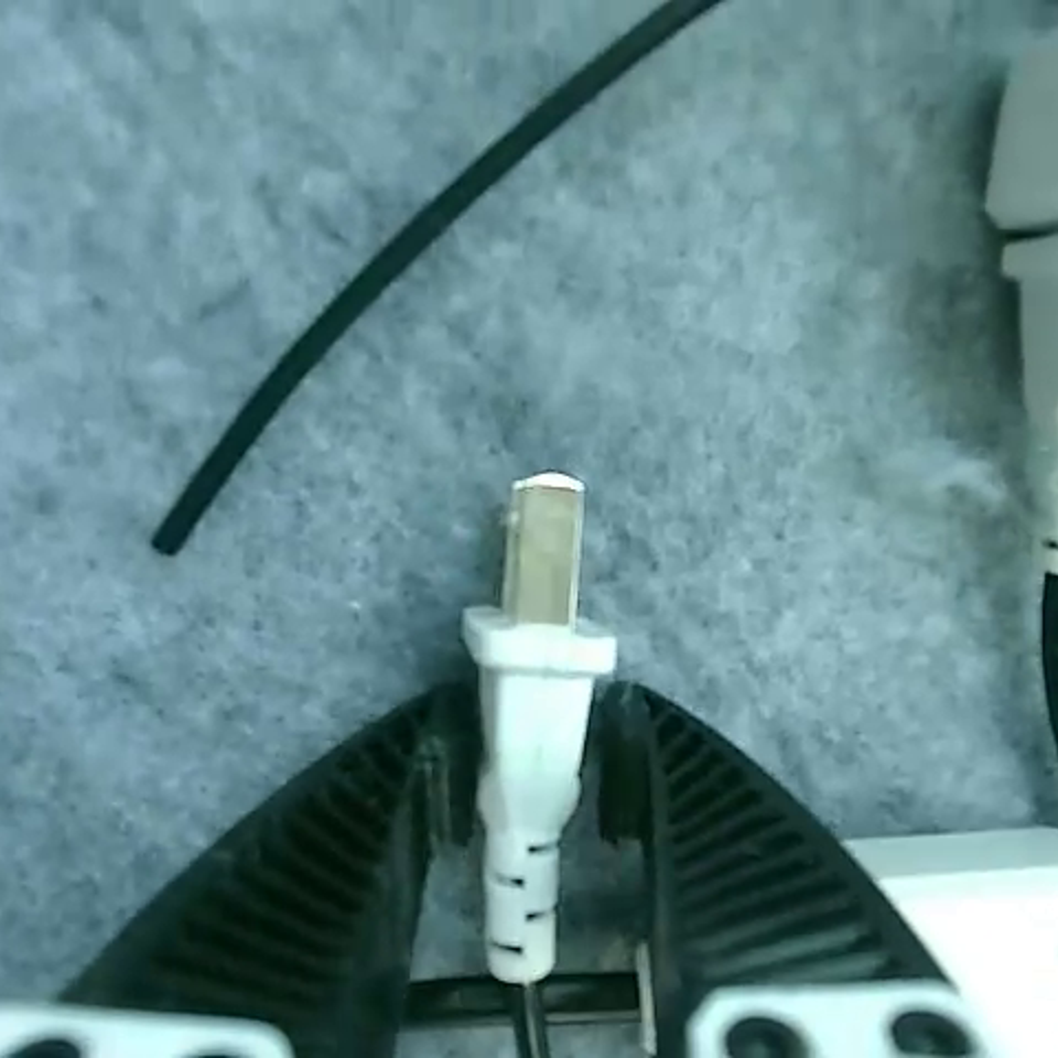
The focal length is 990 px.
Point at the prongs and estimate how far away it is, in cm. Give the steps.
Location: (547, 541)
Edge pixels: (538, 622), (547, 473)
Span in the image = √((547 - 538)² + (622 - 473)²) = 149 px
Actual span ≈ 1.6 cm
Depth = focal length × actual span / span in the image = 990 × 1.6 / 149 = 10.6 cm
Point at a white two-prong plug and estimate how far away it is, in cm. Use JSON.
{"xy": [534, 761], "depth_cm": 10.6}
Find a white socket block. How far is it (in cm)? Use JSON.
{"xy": [997, 915], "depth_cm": 10.6}
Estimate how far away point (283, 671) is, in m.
0.12
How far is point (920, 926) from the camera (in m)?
0.11
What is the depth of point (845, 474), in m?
0.12
